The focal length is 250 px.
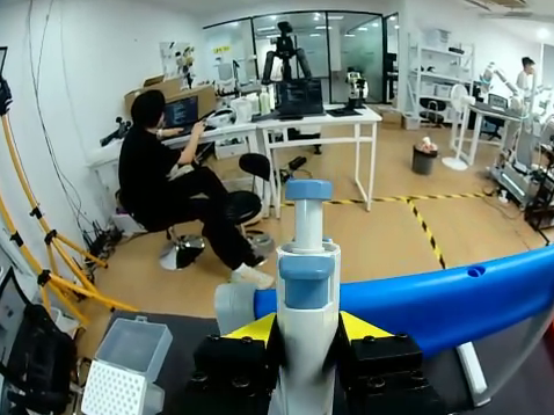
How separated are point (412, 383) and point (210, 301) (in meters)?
1.458

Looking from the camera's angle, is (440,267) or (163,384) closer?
(163,384)

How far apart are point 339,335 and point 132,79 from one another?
353.3 cm

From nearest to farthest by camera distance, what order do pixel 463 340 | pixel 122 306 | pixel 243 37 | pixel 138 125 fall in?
pixel 463 340 → pixel 138 125 → pixel 122 306 → pixel 243 37

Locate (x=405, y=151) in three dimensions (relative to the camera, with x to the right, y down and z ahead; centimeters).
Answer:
(155.7, -72.1, 269.1)

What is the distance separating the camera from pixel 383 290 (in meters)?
0.115

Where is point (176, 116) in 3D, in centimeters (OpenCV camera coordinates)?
(-79.9, -71.6, 173.1)

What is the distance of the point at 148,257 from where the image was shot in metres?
1.740

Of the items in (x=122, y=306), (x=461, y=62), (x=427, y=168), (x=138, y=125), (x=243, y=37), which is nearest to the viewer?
(x=138, y=125)

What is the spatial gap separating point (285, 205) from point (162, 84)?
8.003 feet

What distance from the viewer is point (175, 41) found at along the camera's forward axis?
3.331m

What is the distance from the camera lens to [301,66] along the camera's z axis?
8.152 ft

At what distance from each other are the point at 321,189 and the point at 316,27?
226.19 inches

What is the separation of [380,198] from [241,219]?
47.61 inches

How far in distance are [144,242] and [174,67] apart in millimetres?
3107

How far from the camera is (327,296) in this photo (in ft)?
0.264

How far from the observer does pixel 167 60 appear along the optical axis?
319.5 centimetres

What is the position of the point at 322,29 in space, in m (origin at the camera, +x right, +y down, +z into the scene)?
(0.847, -3.883, 4.243)

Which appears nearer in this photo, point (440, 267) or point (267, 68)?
point (440, 267)

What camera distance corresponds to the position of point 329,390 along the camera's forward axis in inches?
3.34

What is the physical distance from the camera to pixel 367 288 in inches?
4.62

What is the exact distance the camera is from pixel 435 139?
2.990 meters

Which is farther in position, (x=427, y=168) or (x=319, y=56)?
(x=319, y=56)
